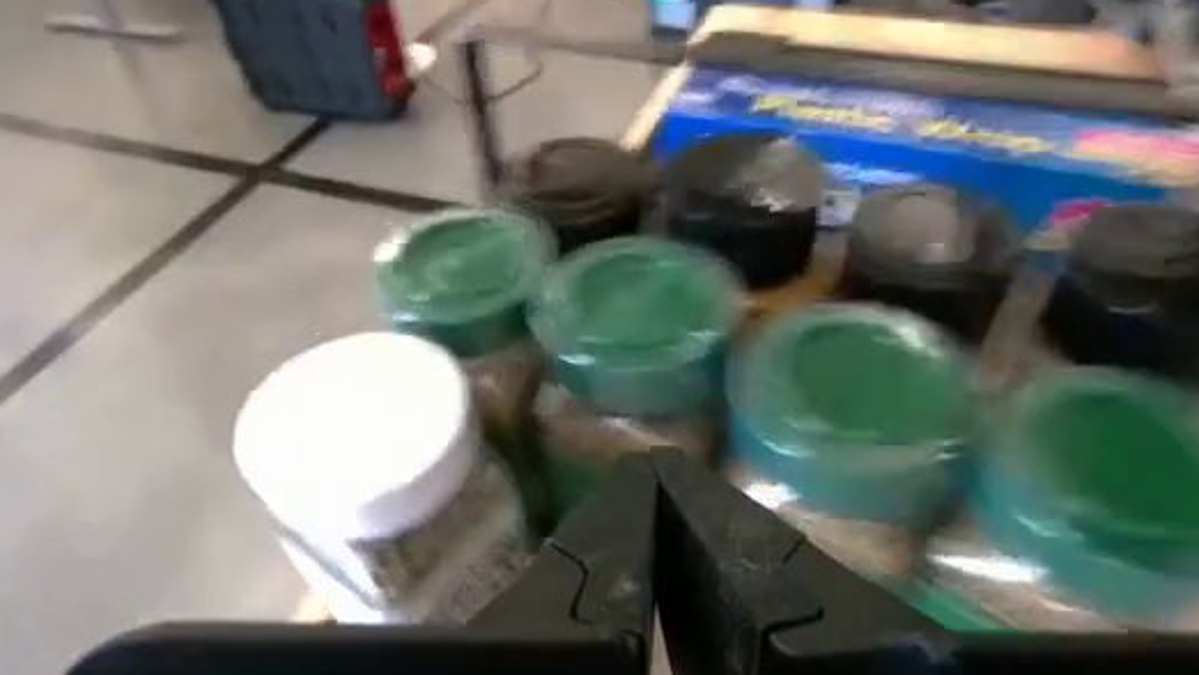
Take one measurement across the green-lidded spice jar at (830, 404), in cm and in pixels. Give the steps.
Physical size: about 4.7 cm
Edges: (747, 348), (960, 492)
Size in the image = sqrt((960 - 747)^2 + (492 - 348)^2) = 257 px
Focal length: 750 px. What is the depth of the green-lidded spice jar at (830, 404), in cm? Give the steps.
Distance = focal length * physical size / size in the image = 750 * 4.7 / 257 = 13.7 cm
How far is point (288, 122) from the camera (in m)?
2.27
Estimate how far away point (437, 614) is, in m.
0.17
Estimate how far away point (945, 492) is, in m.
0.14
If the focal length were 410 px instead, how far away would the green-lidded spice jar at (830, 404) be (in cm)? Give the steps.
Distance = focal length * physical size / size in the image = 410 * 4.7 / 257 = 7.5 cm
